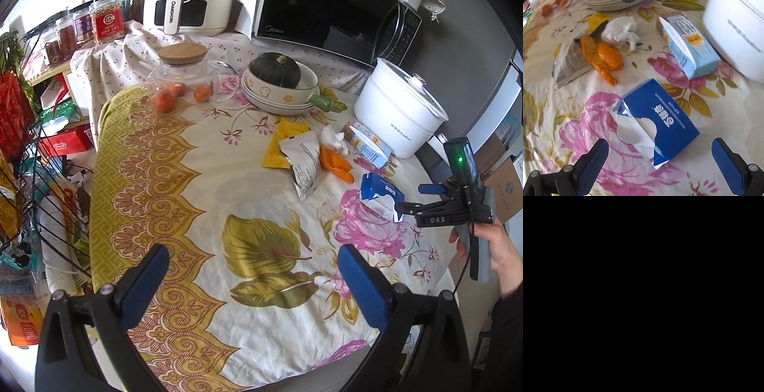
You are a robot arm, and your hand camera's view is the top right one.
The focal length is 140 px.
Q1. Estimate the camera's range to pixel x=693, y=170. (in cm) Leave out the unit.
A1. 14.7

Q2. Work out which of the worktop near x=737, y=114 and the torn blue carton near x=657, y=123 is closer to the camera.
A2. torn blue carton

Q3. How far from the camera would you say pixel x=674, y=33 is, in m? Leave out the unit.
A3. 0.179

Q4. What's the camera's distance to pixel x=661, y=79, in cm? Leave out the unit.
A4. 19.2

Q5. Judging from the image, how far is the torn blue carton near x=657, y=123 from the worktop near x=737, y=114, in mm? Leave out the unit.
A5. 127

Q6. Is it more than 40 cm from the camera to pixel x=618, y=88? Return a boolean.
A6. False

